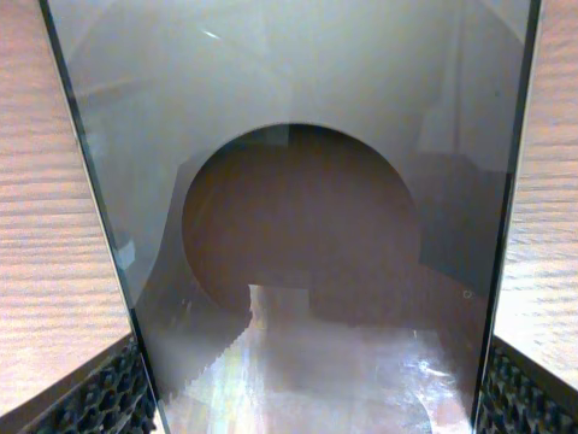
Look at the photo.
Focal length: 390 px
Can you tell how far pixel (269, 200) is from the camera (m)? Round it. Just the number.
=> 0.10
From this vantage point, how far off is pixel (228, 205) (m)? Round it. Just the number.
=> 0.10
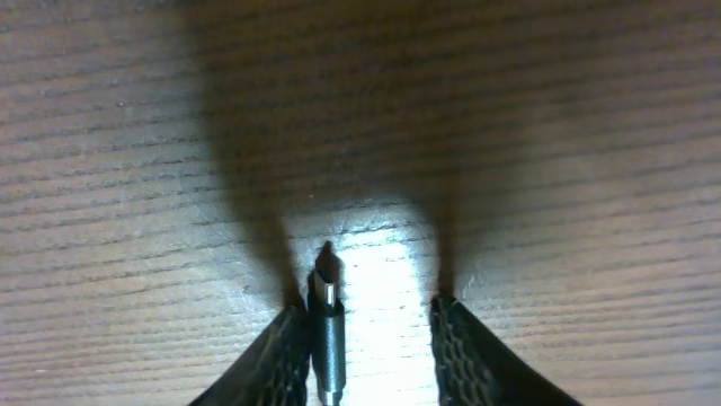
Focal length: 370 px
Can you tell how far pixel (688, 61) is from the camera (m)? Round it. Just the number.
=> 0.06
From this vantage point, how far off is pixel (123, 125) (m)? Round it. Just the number.
=> 0.07
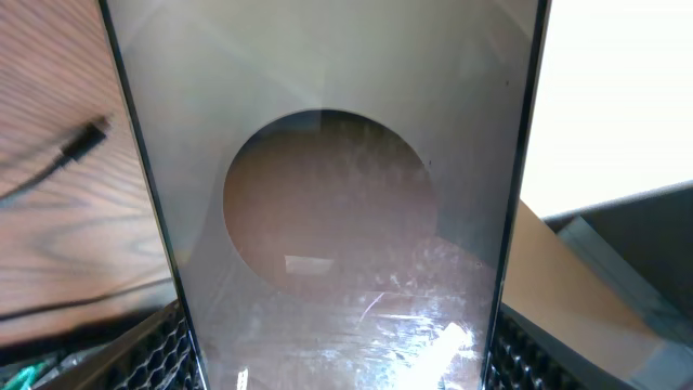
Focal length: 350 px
Can you tell how far pixel (102, 371) is from the camera (m)? Round it. Just the number.
=> 0.06
From this vantage point, how far off is pixel (646, 99) (m)? Round it. Just the number.
=> 0.47
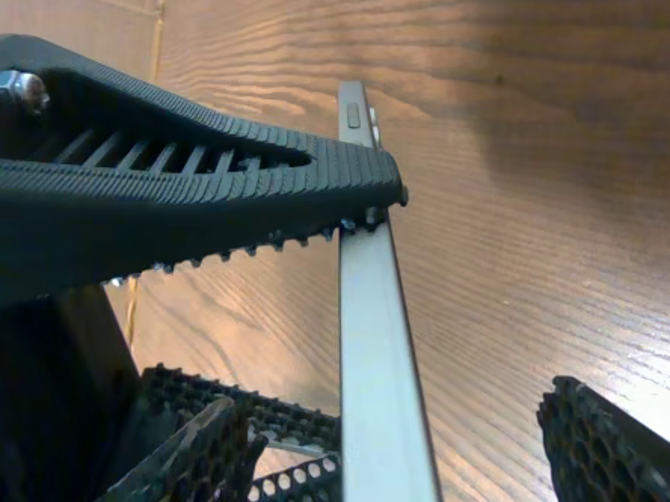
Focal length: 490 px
Can you tell how far pixel (411, 172) is from the camera (m)? Round it. Just the number.
=> 0.27
From this vantage point, how far off is pixel (240, 321) (m)? Round it. Just the number.
=> 0.46
